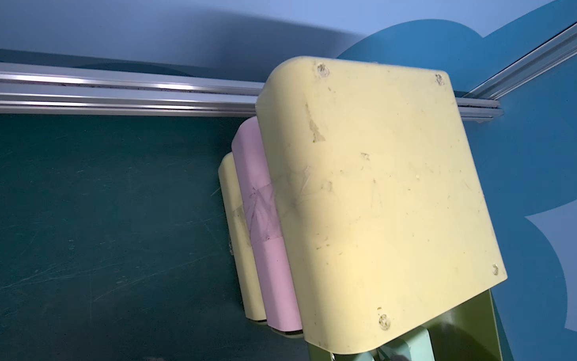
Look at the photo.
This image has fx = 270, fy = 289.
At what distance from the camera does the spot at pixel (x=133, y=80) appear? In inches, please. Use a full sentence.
The spot at pixel (x=133, y=80) is at a depth of 12.0 in.
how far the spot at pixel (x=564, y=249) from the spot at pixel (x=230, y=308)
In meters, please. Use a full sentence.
As the crow flies, the spot at pixel (x=564, y=249) to the spot at pixel (x=230, y=308) is 0.656 m.
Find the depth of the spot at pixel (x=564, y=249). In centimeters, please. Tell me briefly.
The spot at pixel (x=564, y=249) sits 53.6 cm from the camera.
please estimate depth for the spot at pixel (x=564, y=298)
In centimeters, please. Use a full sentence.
In camera coordinates, the spot at pixel (x=564, y=298) has a depth of 54.0 cm.
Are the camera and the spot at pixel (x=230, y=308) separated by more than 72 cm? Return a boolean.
false
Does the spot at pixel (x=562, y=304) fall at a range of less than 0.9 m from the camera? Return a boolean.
true
